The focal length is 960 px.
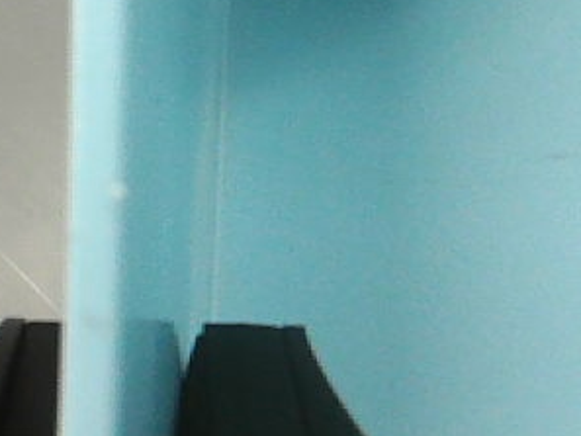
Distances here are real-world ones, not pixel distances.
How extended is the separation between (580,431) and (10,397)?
152mm

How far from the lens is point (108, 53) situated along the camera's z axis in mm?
85

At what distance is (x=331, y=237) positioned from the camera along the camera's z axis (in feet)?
0.682

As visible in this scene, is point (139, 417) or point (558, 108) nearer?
point (139, 417)

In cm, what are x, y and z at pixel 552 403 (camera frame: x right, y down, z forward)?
(5.3, 3.8, 21.4)

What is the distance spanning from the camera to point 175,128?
0.132 m

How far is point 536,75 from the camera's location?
0.664ft

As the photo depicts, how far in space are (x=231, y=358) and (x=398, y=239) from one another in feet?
0.346

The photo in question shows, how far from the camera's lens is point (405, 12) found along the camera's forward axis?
0.202 m

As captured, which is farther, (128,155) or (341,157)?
(341,157)

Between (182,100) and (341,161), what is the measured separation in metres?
0.070

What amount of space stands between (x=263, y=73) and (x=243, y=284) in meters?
0.046

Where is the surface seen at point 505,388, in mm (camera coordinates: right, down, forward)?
(44, 35, 214)

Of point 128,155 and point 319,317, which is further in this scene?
point 319,317

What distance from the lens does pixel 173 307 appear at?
0.129 m

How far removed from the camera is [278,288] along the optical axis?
0.211 m

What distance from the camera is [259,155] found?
21.1 centimetres
